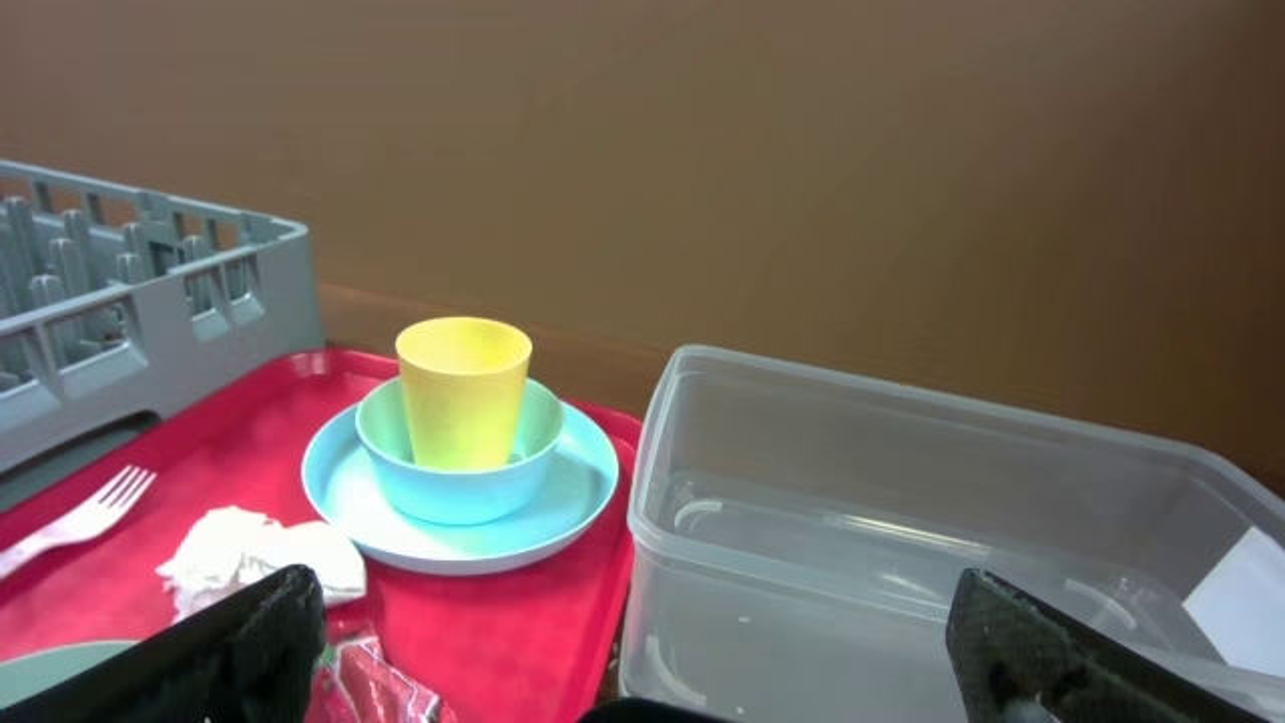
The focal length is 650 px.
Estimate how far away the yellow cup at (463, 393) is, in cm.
34.4
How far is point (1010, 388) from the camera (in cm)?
59.2
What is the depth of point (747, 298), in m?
0.602
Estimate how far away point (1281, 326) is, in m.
0.527
